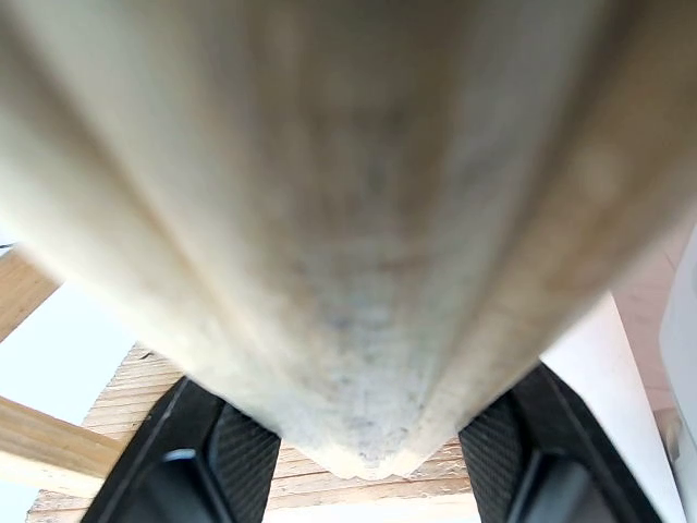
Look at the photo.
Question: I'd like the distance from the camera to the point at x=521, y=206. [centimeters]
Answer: 4.0 cm.

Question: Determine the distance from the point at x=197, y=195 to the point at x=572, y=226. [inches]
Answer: 1.9 in.

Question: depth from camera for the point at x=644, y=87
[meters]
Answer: 0.035 m.

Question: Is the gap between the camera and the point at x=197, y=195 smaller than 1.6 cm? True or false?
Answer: False.

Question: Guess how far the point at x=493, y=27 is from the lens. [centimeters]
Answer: 3.0 cm.

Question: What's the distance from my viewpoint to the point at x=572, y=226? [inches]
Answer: 1.7 in.

